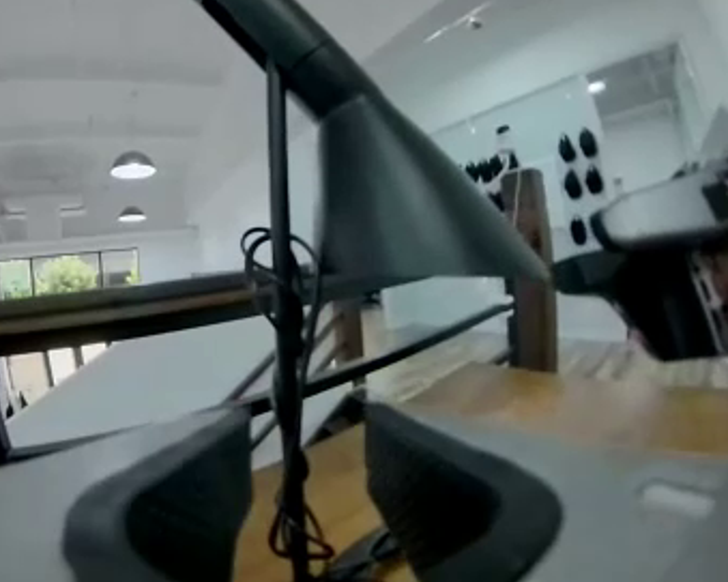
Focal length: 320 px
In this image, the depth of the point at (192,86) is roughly 11 feet.
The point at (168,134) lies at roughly 14 feet from the camera.
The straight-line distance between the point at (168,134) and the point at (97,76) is 6 feet.
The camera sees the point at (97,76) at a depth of 8 feet.
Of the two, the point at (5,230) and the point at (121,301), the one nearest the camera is the point at (121,301).
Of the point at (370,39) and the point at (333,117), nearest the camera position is the point at (333,117).
